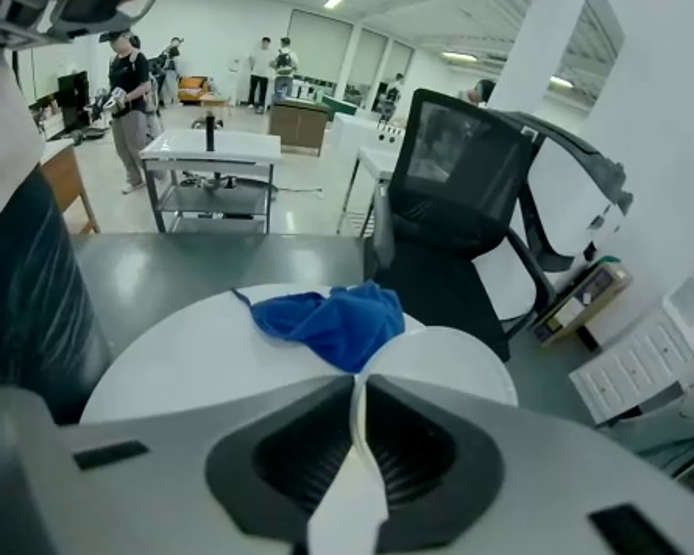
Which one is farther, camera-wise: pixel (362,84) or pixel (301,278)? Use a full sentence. Comparing pixel (362,84) with pixel (301,278), the object at greater depth is pixel (362,84).
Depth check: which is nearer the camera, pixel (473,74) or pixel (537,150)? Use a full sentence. Comparing pixel (473,74) with pixel (537,150), the nearer to the camera is pixel (537,150).
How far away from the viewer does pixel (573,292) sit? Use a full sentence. Measured from the camera, pixel (573,292) is 1.03 metres away.
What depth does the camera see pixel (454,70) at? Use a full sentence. The camera is separated from pixel (454,70) by 3.74 metres.
